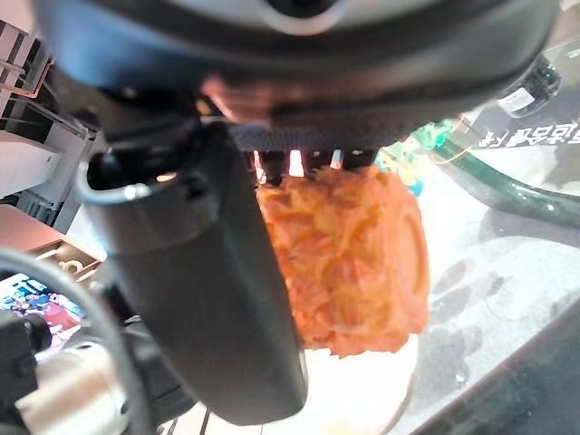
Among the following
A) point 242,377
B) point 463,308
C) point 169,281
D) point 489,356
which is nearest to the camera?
point 169,281

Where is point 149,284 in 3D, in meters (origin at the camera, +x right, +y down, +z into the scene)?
(-0.031, 0.013, 0.060)

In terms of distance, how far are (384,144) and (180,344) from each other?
7.6cm

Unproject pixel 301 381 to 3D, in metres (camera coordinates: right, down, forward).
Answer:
(0.004, 0.055, 0.096)

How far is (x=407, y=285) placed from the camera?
0.092 meters

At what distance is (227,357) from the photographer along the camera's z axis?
3.00 inches

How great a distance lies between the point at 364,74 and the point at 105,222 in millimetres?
54

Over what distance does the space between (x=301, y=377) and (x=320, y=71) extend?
9.4 cm

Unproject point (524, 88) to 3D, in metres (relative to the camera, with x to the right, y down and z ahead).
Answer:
(0.264, -0.153, 0.304)

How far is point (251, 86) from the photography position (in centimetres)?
4.7

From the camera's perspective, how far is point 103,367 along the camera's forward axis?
0.197 meters

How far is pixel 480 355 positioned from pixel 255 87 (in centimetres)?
31.0

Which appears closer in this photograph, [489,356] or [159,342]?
[159,342]

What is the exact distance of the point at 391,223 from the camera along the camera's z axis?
0.092m

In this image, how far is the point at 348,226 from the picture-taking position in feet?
0.294

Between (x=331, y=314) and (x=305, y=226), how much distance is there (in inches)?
1.17

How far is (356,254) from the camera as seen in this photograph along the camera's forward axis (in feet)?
0.286

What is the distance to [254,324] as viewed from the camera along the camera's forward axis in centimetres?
7.1

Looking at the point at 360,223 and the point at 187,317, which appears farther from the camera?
the point at 360,223

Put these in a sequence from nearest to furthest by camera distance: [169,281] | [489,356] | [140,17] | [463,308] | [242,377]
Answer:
[140,17], [169,281], [242,377], [489,356], [463,308]

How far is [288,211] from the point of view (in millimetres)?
96

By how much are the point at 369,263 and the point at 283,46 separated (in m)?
0.065

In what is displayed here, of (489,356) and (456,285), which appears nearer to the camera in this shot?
(489,356)
